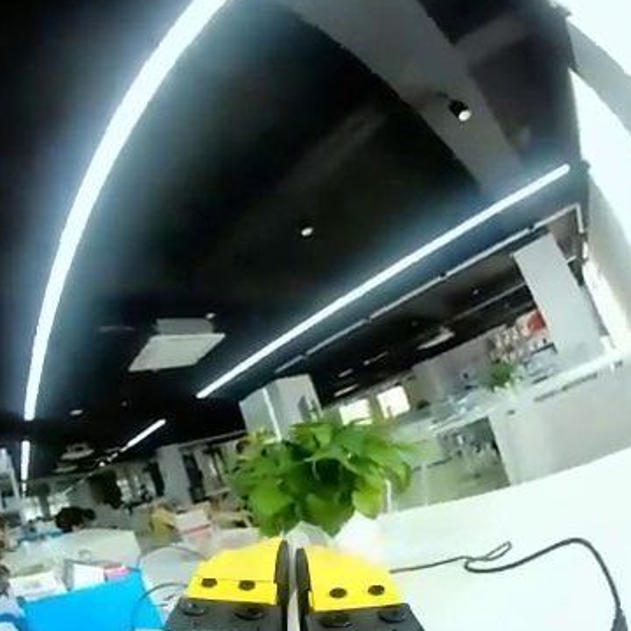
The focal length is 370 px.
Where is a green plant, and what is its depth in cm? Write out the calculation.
Pixel: (328, 472)
Edges: (307, 420), (340, 528)
Apparent size = √((340 - 307)² + (528 - 420)²) = 113 px
Actual size ≈ 21.0 cm
Distance = focal length × actual size / apparent size = 370 × 21.0 / 113 = 68.8 cm
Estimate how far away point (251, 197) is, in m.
2.516
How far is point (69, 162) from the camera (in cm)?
162.3
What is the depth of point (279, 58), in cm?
150.9
